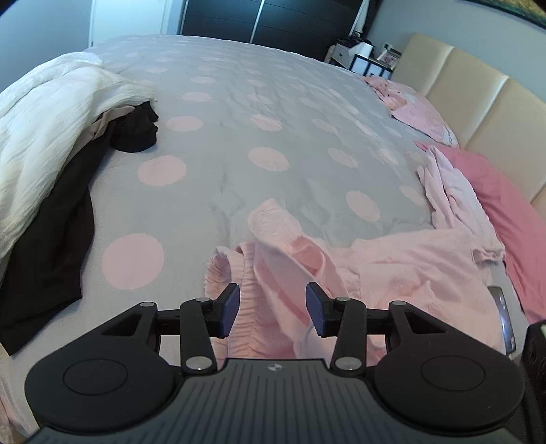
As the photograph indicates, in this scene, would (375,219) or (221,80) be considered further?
(221,80)

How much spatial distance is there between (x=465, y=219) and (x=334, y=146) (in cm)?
33.7

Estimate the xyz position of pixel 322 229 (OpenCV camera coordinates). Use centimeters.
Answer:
(6.5, 0.2, 34.8)

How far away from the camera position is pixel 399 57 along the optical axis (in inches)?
56.36

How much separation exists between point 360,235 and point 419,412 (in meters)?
0.34

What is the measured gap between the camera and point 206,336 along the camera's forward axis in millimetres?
72

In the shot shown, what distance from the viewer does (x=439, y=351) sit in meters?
0.05

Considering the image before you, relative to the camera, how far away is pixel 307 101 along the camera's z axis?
27.55 inches

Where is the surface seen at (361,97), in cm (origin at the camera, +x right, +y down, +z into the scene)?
(38.6, -58.5, 98.5)

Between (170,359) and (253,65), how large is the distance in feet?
3.32

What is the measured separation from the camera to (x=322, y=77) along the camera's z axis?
103.1cm

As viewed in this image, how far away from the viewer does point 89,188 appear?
0.27m

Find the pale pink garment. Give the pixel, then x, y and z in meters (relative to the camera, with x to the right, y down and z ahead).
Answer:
(403, 269), at (0.159, 0.053, 0.286)

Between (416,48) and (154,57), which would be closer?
(154,57)

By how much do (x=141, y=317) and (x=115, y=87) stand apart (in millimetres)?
386

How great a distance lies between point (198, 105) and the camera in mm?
492

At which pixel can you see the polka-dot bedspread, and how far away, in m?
(273,112), 0.562 m

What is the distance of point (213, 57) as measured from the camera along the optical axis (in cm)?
81.3

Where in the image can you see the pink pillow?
[512,222]

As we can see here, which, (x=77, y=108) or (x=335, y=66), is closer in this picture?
(x=77, y=108)
